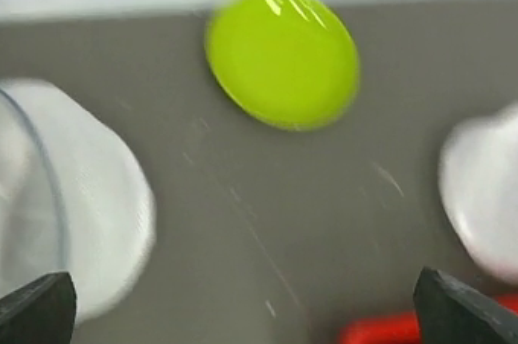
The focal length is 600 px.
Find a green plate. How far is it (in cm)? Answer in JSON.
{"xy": [282, 55], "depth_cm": 59.1}
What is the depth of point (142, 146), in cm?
53.7
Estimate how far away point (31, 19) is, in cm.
54.6
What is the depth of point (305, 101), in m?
0.582
